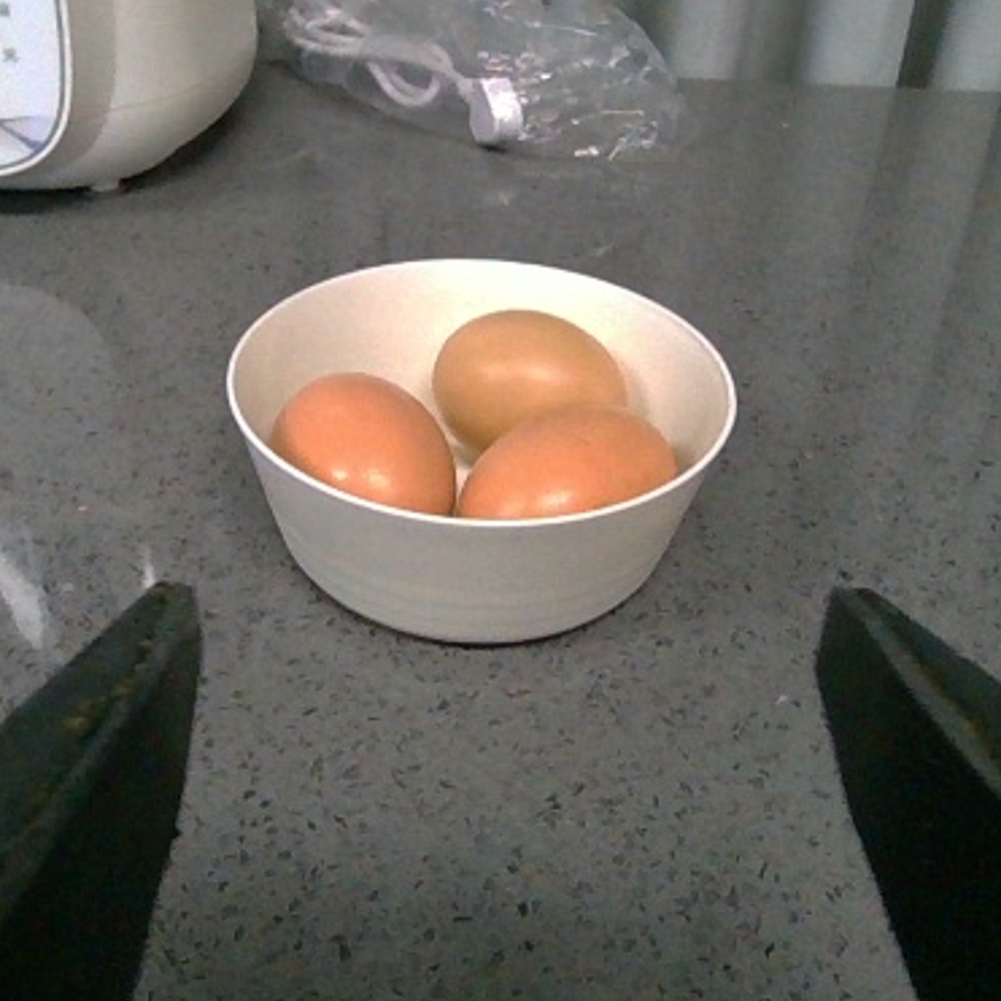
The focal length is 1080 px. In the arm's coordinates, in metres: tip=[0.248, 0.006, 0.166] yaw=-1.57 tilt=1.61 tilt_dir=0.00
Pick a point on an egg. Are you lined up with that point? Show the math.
Egg: at (352, 430)
Where the gripper would land if lowered straight down: below the picture
Error right in the picture ≈ -0.021 m
Error up in the picture ≈ 0.130 m
Picture right, in the arm's axes = (cos(yaw), sin(yaw)) = (cos(-1.57), sin(-1.57)) = (0.001, -1.000)
Picture up, in the arm's axes = (-sin(yaw), cos(yaw)) = (1.000, 0.001)
Move = error right · picture right + error up · picture up = -0.021 · (0.001, -1.000) + 0.130 · (1.000, 0.001) = (0.130, 0.021) m
Target = tip + move = (0.248, 0.006) + (0.130, 0.021) = (0.378, 0.027) m
Length of the move = √(0.130² + 0.021²) = 0.132 m
Lined up (within 0.02 m)? 0.132 ≥ 0.02, so no
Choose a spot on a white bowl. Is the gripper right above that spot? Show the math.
White bowl: at (441, 578)
Where the gripper would land if lowered straight down: below the picture
Error right in the picture ≈ -0.002 m
Error up in the picture ≈ 0.095 m
Picture right, in the arm's axes = (cos(yaw), sin(yaw)) = (cos(-1.57), sin(-1.57)) = (0.001, -1.000)
Picture up, in the arm's axes = (-sin(yaw), cos(yaw)) = (1.000, 0.001)
Move = error right · picture right + error up · picture up = -0.002 · (0.001, -1.000) + 0.095 · (1.000, 0.001) = (0.095, 0.002) m
Target = tip + move = (0.248, 0.006) + (0.095, 0.002) = (0.343, 0.008) m
Length of the move = √(0.095² + 0.002²) = 0.095 m
Lined up (within 0.02 m)? 0.095 ≥ 0.02, so no
